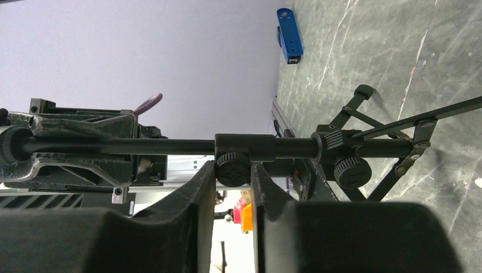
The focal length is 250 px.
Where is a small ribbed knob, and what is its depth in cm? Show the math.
Pixel: (352, 167)
Edge pixels: (335, 178), (369, 167)
Size in pixels = √((369 − 335)² + (178 − 167)²) = 36 px
True size ≈ 2.2 cm
Depth = focal length × true size ÷ size in pixels = 250 × 2.2 ÷ 36 = 15.3 cm
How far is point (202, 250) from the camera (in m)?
0.09
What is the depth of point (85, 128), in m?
0.16
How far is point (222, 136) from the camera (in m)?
0.16
